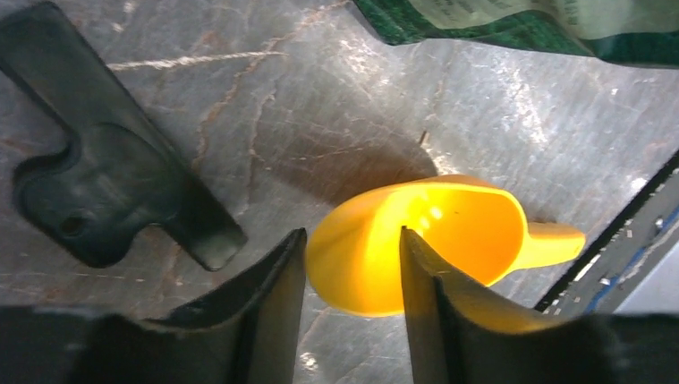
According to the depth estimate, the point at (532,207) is 0.253 meters from the camera.
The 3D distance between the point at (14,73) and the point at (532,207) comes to 0.264 meters.
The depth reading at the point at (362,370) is 0.247 meters.
